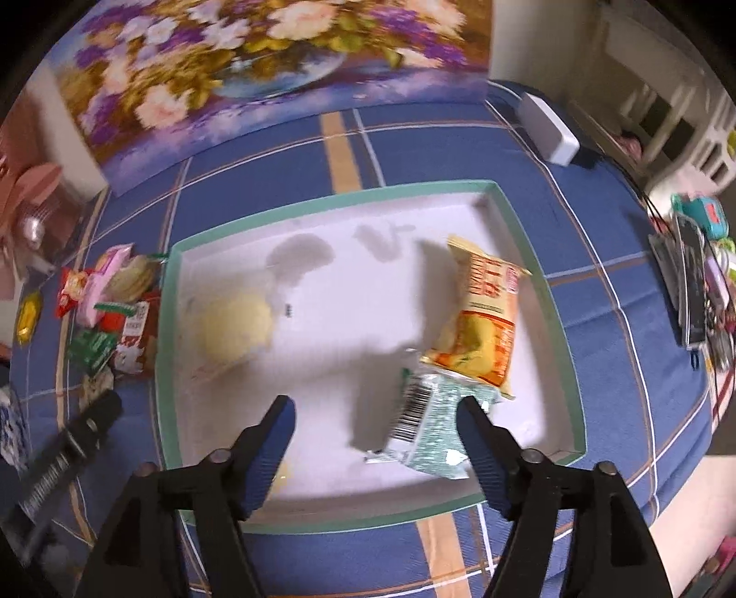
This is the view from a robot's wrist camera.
1. For the spot at column 367, row 84 and the spot at column 596, row 336, which is farther from the camera? Tell me briefly.
Looks like the spot at column 367, row 84.
2. the depth at the spot at column 164, row 422? No need to be exact. Tell me briefly.
6 inches.
3. What depth would a depth sensor at the camera report for the spot at column 434, row 520? No need to be exact. Tell me briefly.
Looks like 6 inches.
4. How far does the spot at column 188, row 287 sit from the spot at column 164, row 422? No need to be exact. Answer in a sentence.
They're about 5 inches apart.
5. How much distance separates the camera from the spot at column 590, row 261? No need to be exact. Tell me briefly.
About 8 inches.
6. Report the depth value at the spot at column 317, row 367. No need to be exact. Tell me briefly.
Maybe 8 inches.
